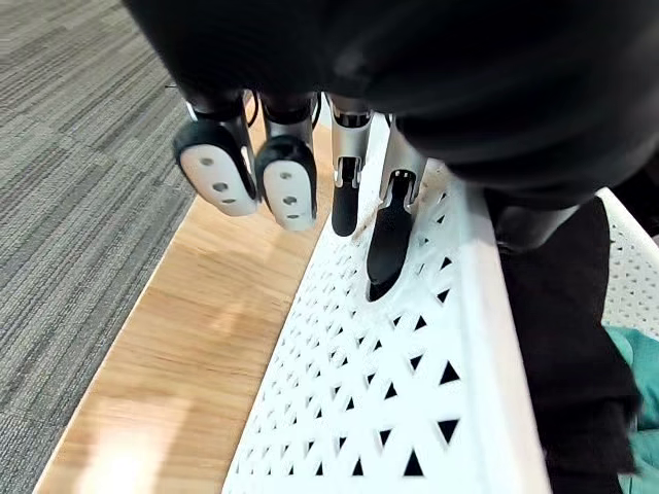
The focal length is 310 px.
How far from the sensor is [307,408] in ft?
0.455

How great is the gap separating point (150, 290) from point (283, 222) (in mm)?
152

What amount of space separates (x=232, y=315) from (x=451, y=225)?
18.9cm

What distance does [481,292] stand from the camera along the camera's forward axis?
7.6 cm

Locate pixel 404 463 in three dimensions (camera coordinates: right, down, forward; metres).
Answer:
(0.016, 0.048, 0.072)

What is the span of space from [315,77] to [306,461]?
124 millimetres

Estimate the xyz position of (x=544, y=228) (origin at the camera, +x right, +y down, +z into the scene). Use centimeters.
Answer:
(5.9, -0.8, 8.8)

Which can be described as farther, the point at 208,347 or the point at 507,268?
the point at 208,347

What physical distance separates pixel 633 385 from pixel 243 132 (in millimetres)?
147

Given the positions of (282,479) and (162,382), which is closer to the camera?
(282,479)

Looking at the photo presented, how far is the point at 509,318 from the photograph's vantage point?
0.073 metres

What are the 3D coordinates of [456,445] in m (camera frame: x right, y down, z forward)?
(0.024, 0.037, 0.062)

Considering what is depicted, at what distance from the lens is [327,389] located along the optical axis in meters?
0.128

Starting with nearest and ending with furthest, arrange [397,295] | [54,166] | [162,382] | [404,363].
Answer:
[404,363] → [397,295] → [162,382] → [54,166]

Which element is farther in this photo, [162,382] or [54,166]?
[54,166]

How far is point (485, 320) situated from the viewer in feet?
0.234

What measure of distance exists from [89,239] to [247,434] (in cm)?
100.3

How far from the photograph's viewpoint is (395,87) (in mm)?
57

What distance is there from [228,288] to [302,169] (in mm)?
170

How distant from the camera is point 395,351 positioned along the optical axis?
0.097 m

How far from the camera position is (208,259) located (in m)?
0.245

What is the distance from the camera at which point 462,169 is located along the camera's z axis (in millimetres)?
71

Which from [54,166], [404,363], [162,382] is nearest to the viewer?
[404,363]
